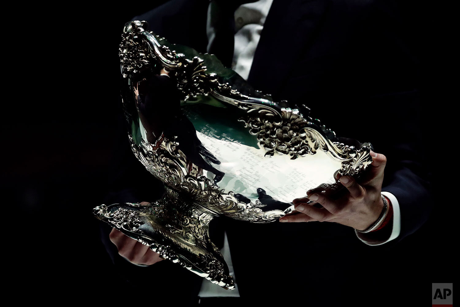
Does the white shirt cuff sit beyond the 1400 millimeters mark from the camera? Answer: No
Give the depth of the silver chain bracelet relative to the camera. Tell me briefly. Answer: 1025 millimeters, roughly.
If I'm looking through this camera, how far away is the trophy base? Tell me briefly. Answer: Somewhere near 869 millimeters.
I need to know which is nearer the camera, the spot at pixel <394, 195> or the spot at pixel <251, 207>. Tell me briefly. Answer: The spot at pixel <251, 207> is nearer the lens.
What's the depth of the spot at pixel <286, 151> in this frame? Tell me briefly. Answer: 754 millimeters, roughly.
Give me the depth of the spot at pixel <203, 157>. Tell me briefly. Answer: Somewhere near 792 millimeters.
